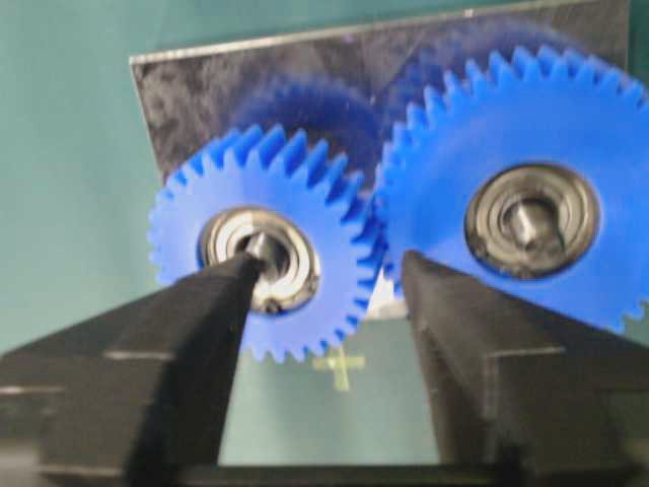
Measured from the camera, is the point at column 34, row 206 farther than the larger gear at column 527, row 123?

yes

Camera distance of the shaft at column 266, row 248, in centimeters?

17 centimeters

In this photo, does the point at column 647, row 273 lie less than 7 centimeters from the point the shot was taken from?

no

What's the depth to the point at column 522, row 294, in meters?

0.18 meters

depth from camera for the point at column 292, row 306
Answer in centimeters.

18 centimeters

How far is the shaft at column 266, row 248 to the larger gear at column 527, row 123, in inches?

3 inches

